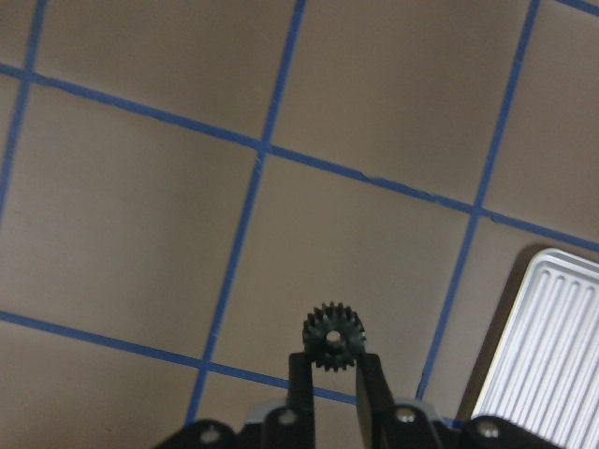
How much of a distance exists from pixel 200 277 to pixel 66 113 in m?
0.211

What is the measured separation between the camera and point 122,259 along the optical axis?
45.1cm

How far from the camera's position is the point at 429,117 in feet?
1.511

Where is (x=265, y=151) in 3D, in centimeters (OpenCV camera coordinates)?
(-3.7, -7.6, 45.1)

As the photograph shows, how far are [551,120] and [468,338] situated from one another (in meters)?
0.256

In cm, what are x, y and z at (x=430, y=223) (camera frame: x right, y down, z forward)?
(14.0, -0.2, 47.3)

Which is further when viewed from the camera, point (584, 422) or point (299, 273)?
point (584, 422)

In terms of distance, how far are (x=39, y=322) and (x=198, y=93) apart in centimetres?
28.9

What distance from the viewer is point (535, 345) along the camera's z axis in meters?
0.496

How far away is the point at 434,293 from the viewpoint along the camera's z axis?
1.581 feet

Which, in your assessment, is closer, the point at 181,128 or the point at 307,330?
the point at 307,330

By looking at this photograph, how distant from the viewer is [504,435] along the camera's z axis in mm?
102

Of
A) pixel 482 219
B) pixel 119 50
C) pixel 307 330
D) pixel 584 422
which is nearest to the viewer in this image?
pixel 307 330

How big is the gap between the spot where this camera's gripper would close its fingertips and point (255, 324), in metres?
0.319

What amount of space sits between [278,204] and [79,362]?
269mm

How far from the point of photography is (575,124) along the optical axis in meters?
0.474

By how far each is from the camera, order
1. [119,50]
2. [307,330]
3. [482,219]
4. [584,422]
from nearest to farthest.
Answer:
1. [307,330]
2. [119,50]
3. [482,219]
4. [584,422]

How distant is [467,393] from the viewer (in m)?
0.497

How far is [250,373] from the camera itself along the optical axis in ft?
1.558

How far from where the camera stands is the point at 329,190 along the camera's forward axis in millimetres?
460

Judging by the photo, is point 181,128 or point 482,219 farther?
point 482,219

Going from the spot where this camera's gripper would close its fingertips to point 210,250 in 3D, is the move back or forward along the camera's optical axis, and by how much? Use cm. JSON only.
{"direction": "forward", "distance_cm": 29.7}

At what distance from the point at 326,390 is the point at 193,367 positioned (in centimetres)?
14.8

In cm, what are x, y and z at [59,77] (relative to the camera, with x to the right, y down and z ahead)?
(-23.9, -14.6, 42.8)

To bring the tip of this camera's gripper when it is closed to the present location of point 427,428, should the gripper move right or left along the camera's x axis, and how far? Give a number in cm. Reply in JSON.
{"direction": "right", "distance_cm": 1.9}

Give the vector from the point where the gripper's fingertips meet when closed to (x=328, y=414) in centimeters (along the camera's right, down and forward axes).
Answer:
(1.8, 15.5, 32.7)

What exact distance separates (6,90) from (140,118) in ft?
0.433
